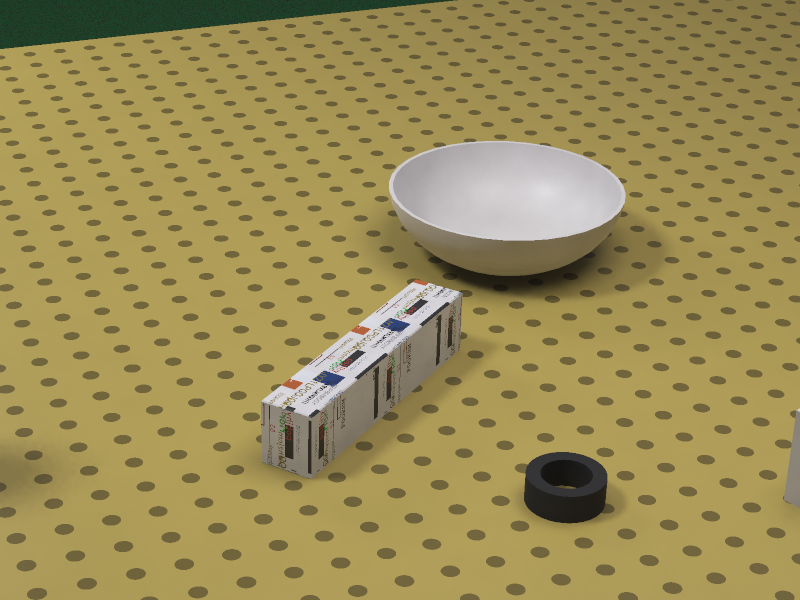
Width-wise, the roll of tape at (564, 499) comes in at 0.05 metres.
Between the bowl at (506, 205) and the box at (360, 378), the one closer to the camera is the box.
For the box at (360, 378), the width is 0.06 metres.
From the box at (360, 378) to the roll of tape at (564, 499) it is 0.16 metres.
